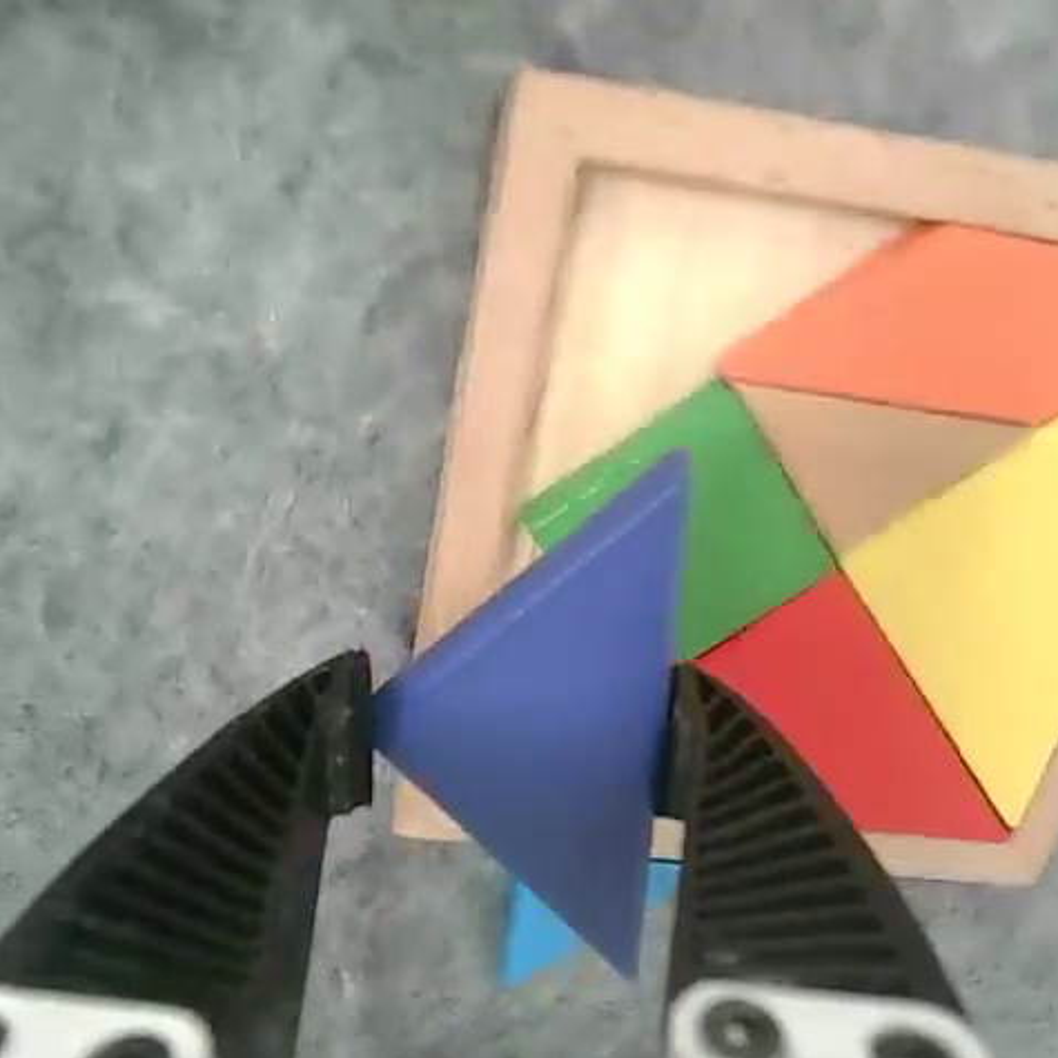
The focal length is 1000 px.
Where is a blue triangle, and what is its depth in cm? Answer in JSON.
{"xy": [522, 722], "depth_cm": 12.3}
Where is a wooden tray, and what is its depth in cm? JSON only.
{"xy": [627, 190], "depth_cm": 14.2}
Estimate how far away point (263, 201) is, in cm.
14.1
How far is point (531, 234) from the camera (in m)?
0.138
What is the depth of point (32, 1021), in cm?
7.2
